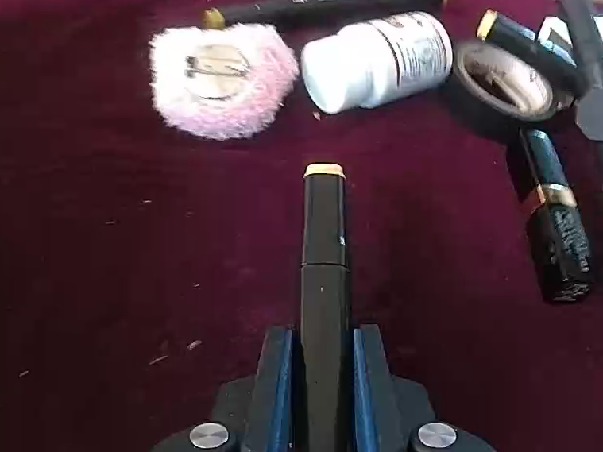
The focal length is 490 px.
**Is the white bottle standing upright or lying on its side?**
It is lying on its side.

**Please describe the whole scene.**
A gripper is closed around or lined up with a black marker that has a yellow end, over a dark maroon cloth. Beyond it lie a fluffy pink item with a clip or pin on it, a white bottle, a roll of tape and more black markers. A black and gold tube that looks like a lipstick lies on the right.

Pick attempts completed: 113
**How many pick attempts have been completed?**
113 pick attempts

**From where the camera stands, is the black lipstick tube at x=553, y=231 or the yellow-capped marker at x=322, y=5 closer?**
black lipstick tube

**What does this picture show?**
It shows a gripper at a black marker on a maroon cloth, with several small items scattered nearby.

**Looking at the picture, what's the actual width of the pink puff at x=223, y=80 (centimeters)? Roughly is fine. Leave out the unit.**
6

